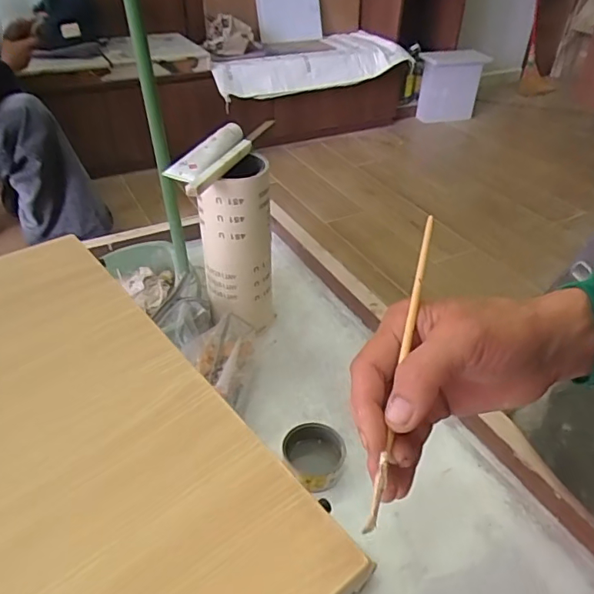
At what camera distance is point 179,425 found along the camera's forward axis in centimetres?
32.4

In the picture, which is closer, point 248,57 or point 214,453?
point 214,453

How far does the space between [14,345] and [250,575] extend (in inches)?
9.86

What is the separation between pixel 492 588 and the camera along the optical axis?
593 mm

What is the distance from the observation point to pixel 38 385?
351mm

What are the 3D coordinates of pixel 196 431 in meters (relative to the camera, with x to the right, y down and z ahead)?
(-0.064, 0.085, 0.322)

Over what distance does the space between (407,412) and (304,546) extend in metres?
0.091

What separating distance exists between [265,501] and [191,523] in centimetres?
4.2

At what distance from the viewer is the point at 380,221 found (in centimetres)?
196.2

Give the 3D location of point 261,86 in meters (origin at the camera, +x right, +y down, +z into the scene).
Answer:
(-0.148, -0.887, 2.141)

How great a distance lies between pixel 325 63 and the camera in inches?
91.46

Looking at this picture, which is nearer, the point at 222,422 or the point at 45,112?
the point at 222,422

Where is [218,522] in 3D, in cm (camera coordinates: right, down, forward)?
(-4.2, 12.2, 27.4)

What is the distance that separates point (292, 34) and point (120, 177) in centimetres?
114.4

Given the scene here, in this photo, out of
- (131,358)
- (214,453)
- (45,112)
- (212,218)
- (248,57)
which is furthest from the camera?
(248,57)

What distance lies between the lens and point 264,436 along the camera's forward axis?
0.741 meters

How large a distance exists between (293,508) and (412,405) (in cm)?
9.5

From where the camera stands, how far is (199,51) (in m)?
2.020

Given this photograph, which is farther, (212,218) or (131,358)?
(212,218)

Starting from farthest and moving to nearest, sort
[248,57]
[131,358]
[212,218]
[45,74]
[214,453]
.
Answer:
[248,57] → [45,74] → [212,218] → [131,358] → [214,453]

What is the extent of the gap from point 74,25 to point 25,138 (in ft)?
2.079

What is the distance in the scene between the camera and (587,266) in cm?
95.2

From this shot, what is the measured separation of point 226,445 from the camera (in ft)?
1.031
